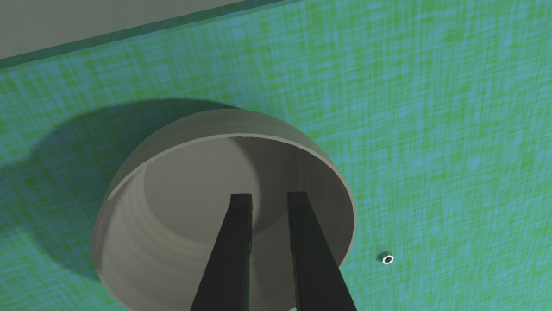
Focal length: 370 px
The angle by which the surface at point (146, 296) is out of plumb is 3 deg.
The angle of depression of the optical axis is 57 deg.
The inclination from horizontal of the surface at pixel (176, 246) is 54 deg.
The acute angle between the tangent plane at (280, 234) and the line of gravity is 33 deg.
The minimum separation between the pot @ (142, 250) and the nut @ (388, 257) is 92 mm.
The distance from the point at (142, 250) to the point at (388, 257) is 200 mm.
